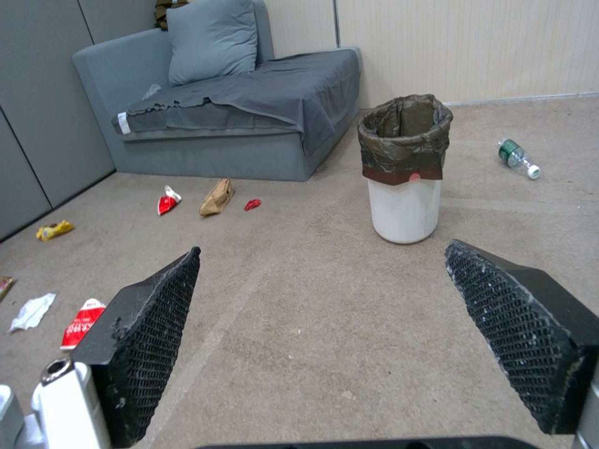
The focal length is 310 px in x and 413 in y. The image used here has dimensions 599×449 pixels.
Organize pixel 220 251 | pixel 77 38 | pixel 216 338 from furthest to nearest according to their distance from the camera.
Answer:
1. pixel 77 38
2. pixel 220 251
3. pixel 216 338

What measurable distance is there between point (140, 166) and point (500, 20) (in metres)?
1.84

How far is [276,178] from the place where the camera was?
1.29 metres

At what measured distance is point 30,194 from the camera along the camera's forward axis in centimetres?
145.2

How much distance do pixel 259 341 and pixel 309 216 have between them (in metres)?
0.43

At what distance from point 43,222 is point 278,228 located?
4.059 feet

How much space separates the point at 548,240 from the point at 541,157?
39.0 centimetres

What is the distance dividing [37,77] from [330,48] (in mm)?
1452

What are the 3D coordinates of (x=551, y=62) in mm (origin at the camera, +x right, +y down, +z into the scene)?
(1071, -526, 1272)

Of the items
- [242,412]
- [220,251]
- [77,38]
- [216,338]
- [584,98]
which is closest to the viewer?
[242,412]

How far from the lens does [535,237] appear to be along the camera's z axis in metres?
0.75

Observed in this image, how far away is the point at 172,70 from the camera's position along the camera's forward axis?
1801mm

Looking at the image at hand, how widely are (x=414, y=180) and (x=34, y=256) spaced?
4.730 feet

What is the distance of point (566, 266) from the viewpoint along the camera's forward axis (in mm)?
666

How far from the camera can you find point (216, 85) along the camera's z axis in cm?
148.6

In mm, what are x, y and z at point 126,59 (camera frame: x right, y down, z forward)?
(-949, -698, 1669)

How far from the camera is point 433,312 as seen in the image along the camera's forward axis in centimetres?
64.8

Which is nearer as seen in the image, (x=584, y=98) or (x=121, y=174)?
(x=584, y=98)

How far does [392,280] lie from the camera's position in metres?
0.74

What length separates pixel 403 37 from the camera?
1.49 metres

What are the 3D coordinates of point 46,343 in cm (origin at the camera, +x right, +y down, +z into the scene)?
(-70.3, 24.2, 84.3)

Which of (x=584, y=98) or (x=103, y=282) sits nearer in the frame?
(x=103, y=282)

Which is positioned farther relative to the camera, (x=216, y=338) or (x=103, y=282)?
(x=103, y=282)
